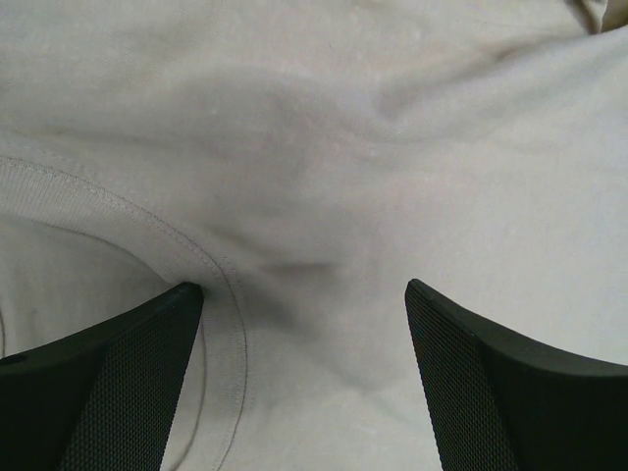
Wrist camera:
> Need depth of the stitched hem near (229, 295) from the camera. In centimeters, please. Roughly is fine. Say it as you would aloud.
Sixteen centimetres.
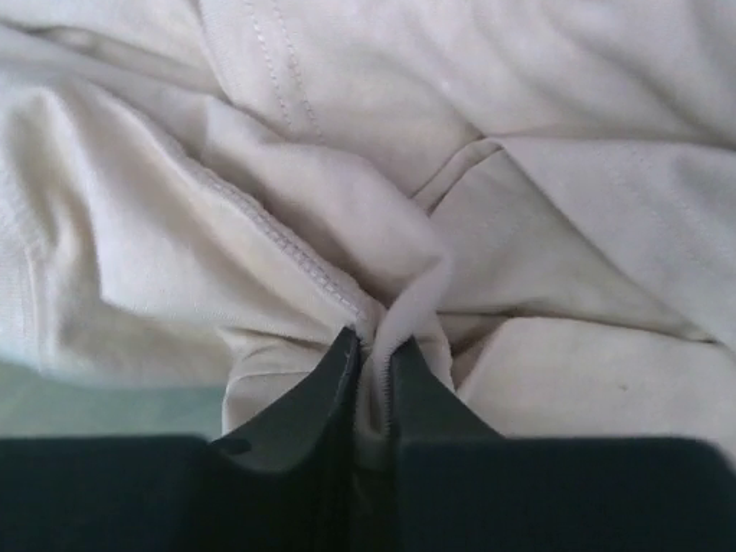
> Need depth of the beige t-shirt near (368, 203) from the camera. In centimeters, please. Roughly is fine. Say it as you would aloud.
Fourteen centimetres.
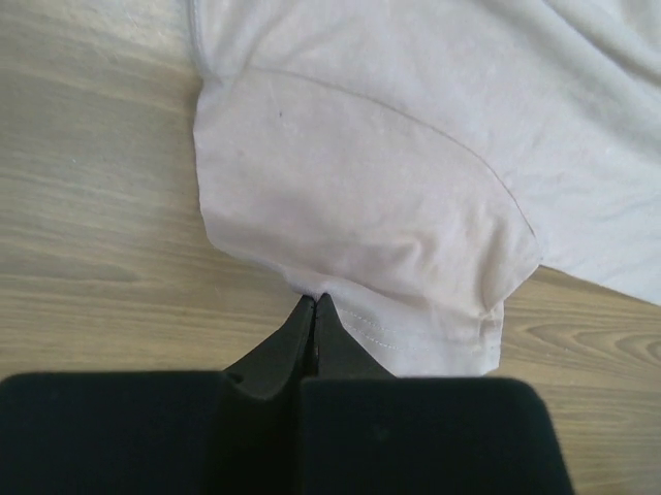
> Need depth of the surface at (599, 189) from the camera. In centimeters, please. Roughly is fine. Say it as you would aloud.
Twenty-four centimetres.
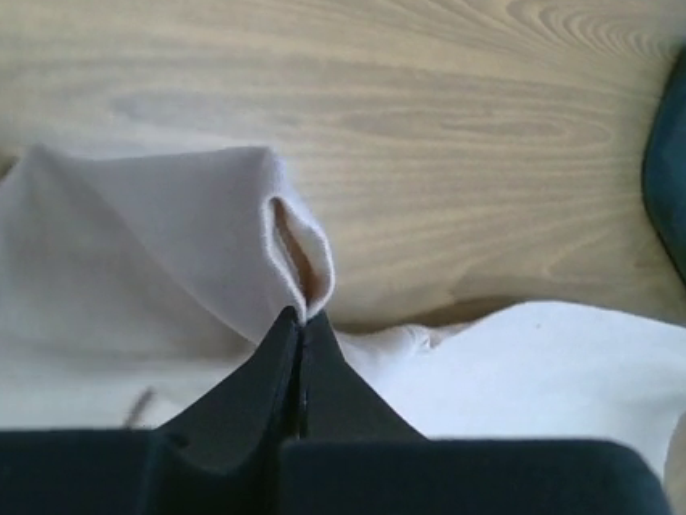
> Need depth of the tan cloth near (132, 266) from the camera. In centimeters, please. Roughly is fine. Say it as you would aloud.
Twenty-three centimetres.
